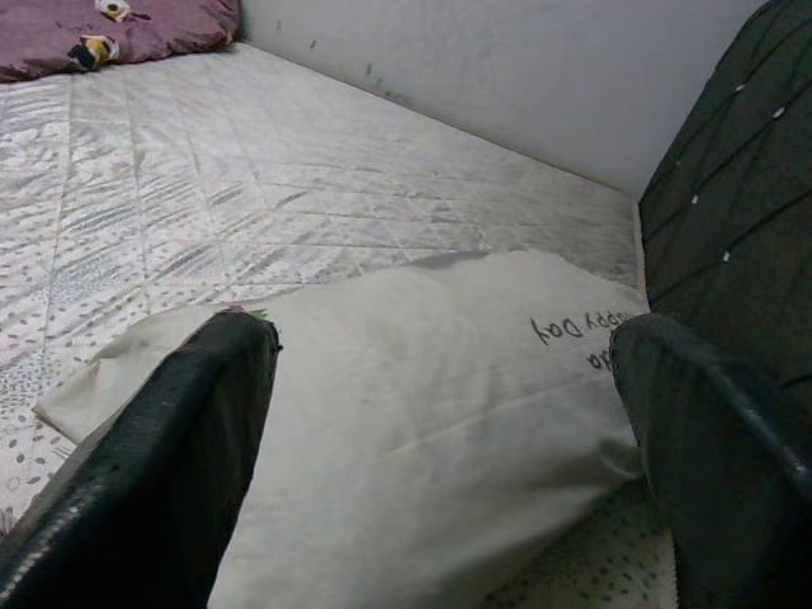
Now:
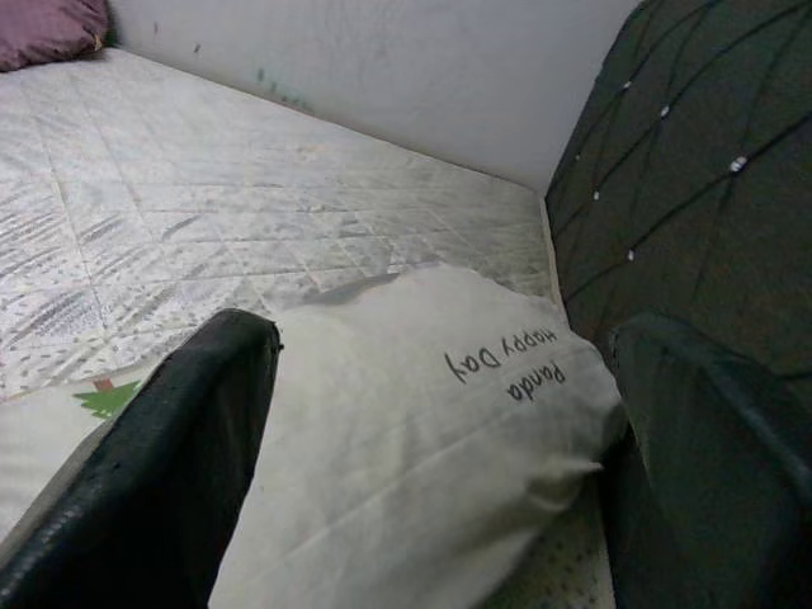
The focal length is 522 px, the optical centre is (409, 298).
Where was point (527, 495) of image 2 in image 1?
[599, 453]
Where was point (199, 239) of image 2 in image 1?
[307, 211]
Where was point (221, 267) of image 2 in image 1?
[324, 236]
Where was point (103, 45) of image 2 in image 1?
[233, 39]
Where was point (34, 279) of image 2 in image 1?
[173, 231]
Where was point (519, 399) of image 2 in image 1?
[598, 367]
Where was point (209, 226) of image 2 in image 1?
[316, 201]
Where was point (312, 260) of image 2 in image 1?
[406, 239]
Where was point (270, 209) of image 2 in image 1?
[370, 191]
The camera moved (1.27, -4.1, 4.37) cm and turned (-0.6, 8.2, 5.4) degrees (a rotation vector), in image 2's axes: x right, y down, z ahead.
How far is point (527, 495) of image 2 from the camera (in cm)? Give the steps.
Match in image 1: (599, 453)
Lens distortion: small
Corrected for the turn = (599, 453) rotated by (0.6, -8.2, -5.4) degrees = (530, 426)
Disparity in y = 426 - 495 = -69 px
Pixels from centre = 426 - 298 = 128 px
Depth = (focal length · move down - pixels from centre · move ahead) / disparity = (522 · (-4.1) - 128 · 4.37) / (-69) = (-2140.2 - 559.36) / (-69) = -2699.56 / (-69) = 39.1 cm
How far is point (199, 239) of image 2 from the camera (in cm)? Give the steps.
Match in image 1: (307, 211)
Lens distortion: small
Corrected for the turn = (307, 211) rotated by (0.6, -8.2, -5.4) degrees = (218, 216)
Disparity in y = 216 - 239 = -23 px
Pixels from centre = 216 - 298 = -82 px
Depth = (focal length · move down - pixels from centre · move ahead) / disparity = (522 · (-4.1) - (-82) · 4.37) / (-23) = (-2140.2 - (-358.34)) / (-23) = -1781.86 / (-23) = 77.5 cm
